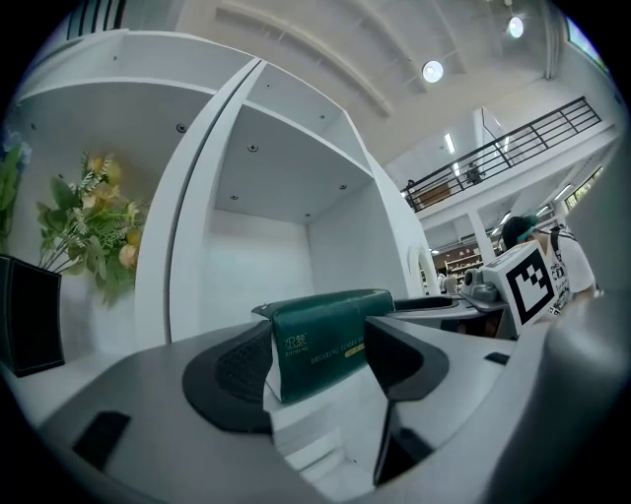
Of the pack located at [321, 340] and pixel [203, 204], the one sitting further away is the pack located at [321, 340].
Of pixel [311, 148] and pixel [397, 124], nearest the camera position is pixel [311, 148].
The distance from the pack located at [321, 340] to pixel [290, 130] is 237 mm.
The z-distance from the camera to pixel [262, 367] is 70 mm.
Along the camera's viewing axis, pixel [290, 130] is 165 mm out.
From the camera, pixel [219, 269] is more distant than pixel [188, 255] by 198 mm.
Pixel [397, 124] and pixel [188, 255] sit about 6405 mm from each other.
